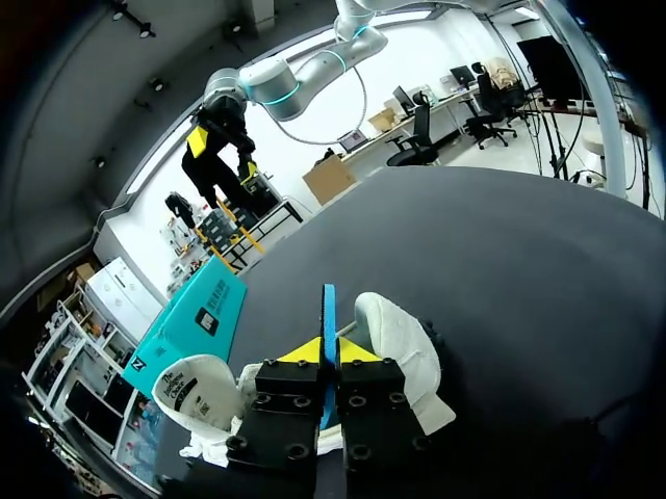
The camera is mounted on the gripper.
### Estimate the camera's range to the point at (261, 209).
Roughly 2564 mm.

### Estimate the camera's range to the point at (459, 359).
Roughly 155 mm.

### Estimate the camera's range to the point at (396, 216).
Roughly 442 mm.

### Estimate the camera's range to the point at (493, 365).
Roughly 127 mm.

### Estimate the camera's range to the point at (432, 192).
Roughly 428 mm.

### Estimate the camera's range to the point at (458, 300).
Roughly 203 mm.

